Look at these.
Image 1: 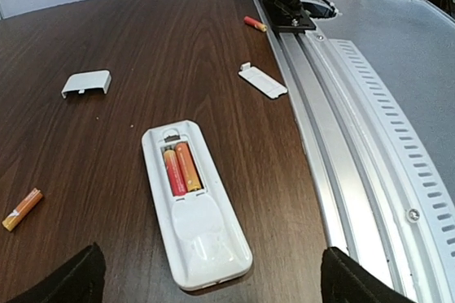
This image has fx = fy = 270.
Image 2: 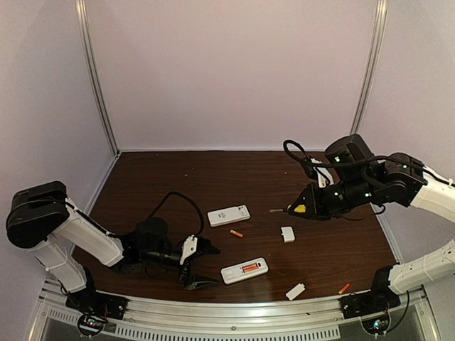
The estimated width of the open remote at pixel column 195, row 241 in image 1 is 1.9 inches.
